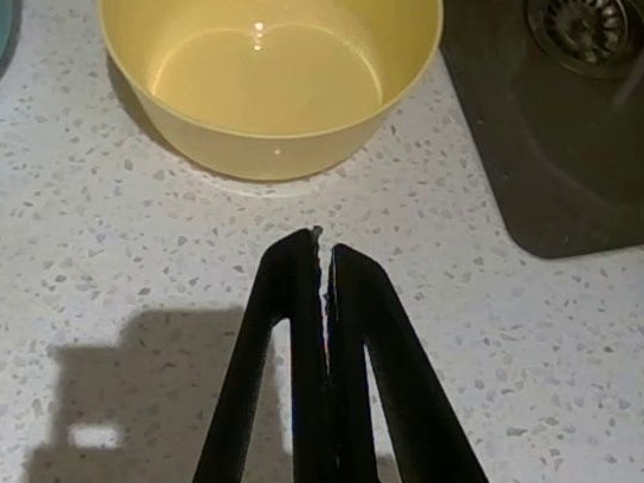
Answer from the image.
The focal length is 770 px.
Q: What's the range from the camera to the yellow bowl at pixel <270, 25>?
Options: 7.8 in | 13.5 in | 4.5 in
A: 13.5 in
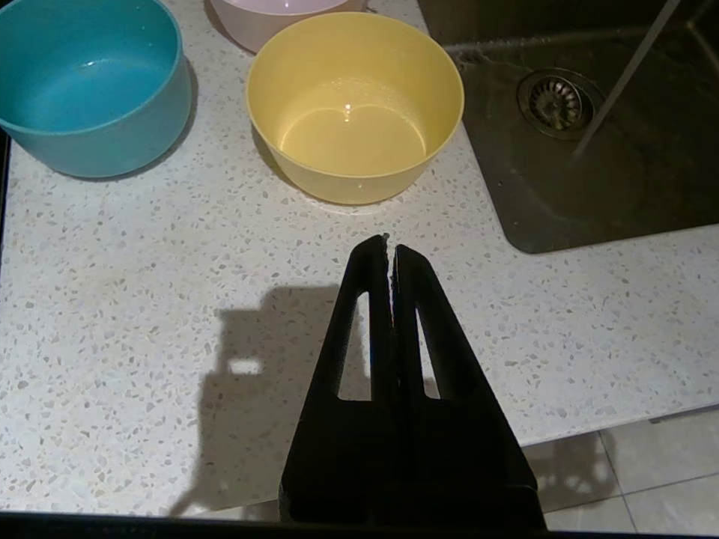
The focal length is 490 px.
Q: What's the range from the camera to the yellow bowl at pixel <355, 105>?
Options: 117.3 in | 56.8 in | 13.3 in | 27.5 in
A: 13.3 in
